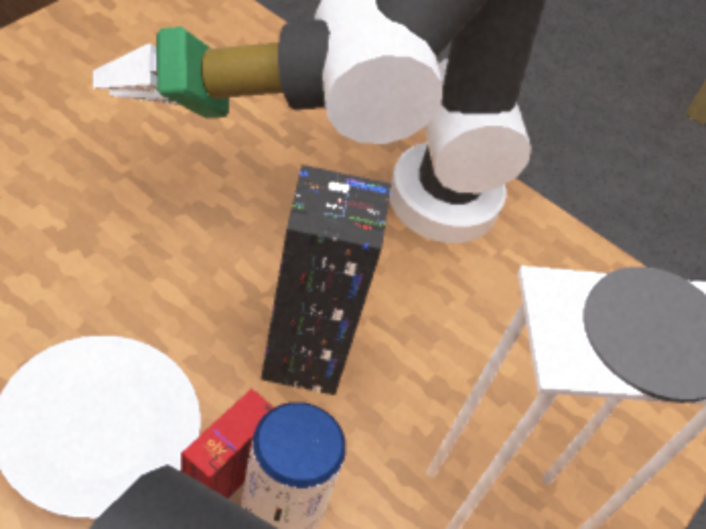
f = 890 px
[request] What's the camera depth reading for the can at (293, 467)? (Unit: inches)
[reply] 23.5 inches.
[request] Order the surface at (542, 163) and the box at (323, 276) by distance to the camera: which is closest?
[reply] The box at (323, 276).
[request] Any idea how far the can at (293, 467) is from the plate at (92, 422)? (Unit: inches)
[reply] 8.3 inches.
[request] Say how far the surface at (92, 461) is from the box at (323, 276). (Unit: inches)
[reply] 9.6 inches.
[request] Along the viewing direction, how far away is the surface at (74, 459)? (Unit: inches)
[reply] 27.4 inches.
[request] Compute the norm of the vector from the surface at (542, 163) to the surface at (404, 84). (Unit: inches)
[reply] 59.5 inches.
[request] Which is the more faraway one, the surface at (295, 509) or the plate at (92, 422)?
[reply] The plate at (92, 422).
